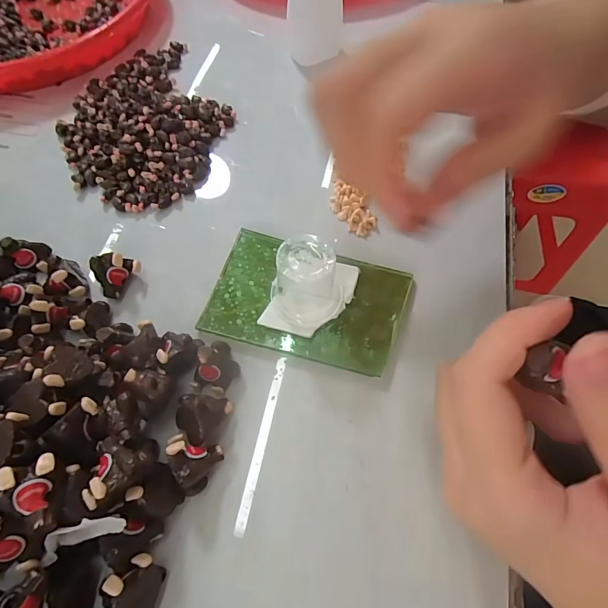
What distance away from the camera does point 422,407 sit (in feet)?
0.602

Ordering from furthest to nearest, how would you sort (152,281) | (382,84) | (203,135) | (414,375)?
(203,135) > (152,281) > (414,375) > (382,84)

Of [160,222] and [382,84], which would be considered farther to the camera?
[160,222]

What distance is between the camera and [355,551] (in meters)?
0.162

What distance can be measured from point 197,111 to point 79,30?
16.5 cm

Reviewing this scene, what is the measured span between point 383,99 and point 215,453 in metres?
0.155

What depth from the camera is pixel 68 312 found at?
0.204 meters

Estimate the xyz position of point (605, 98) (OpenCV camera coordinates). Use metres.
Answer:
(0.163, -0.111, 0.206)

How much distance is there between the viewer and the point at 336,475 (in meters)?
0.175

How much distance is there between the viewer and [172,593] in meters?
0.154

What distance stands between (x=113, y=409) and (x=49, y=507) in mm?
42

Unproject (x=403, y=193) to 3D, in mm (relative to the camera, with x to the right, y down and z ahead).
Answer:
(34, -38, 131)

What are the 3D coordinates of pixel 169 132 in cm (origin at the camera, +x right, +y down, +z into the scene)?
(-9.2, -11.7, 26.0)

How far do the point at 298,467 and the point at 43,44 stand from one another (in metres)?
0.388

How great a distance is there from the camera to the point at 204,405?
17.1 cm

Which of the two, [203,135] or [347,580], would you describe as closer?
[347,580]

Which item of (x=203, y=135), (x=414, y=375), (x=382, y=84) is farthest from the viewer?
(x=203, y=135)

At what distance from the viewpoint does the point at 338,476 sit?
175mm

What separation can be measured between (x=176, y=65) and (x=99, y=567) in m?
0.337

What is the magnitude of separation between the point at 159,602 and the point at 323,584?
66mm

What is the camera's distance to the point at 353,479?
0.570ft

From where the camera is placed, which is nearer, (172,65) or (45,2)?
(172,65)

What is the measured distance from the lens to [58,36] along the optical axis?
322 millimetres
